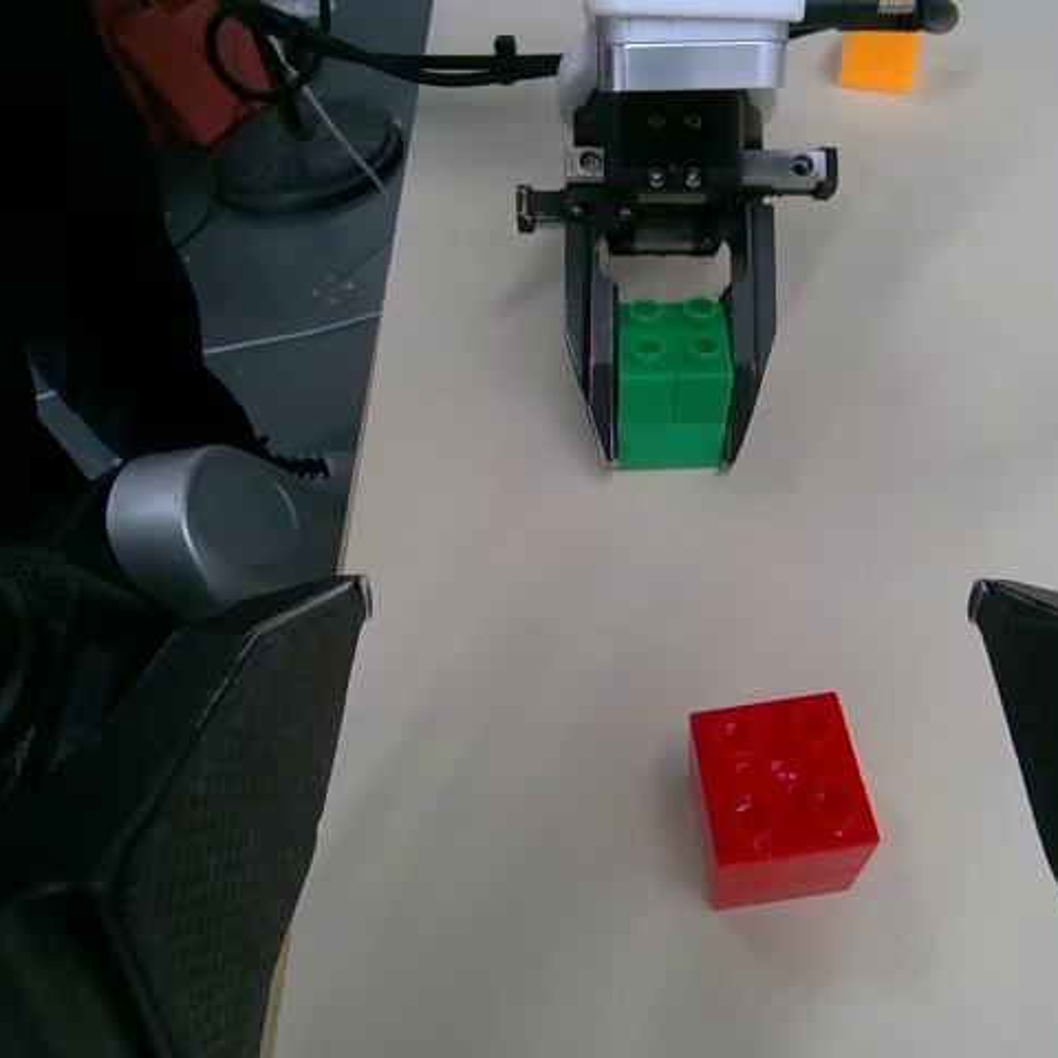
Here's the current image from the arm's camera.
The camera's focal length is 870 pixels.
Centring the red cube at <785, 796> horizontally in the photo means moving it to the left.
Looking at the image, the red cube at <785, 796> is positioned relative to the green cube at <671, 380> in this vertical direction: down.
